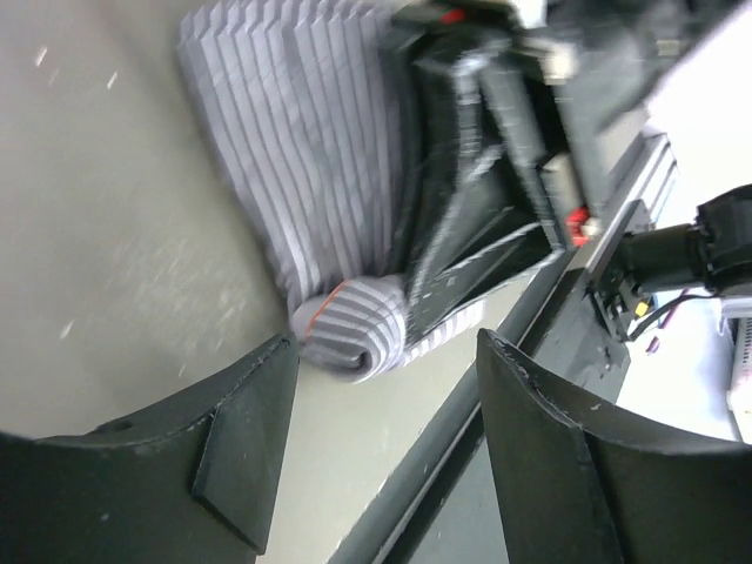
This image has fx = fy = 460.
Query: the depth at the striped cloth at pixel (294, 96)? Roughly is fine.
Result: 19 centimetres
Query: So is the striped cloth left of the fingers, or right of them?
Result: Left
